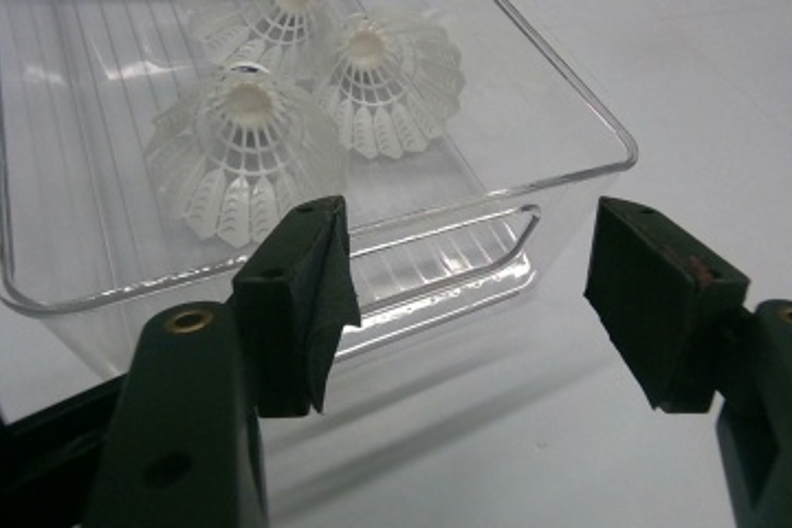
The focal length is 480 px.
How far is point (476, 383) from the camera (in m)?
0.17
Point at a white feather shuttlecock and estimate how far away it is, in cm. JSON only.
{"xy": [273, 34], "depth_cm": 24.2}
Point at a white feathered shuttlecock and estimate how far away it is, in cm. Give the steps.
Position in the image: (390, 82)
Edges: (330, 57), (455, 113)
Span in the image = sqrt((455 - 330)^2 + (113 - 57)^2) = 137 px
Physical span: about 6.3 cm
Distance = focal length * physical span / span in the image = 480 * 6.3 / 137 = 22.1 cm
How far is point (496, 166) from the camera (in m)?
0.24
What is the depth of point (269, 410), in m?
0.08
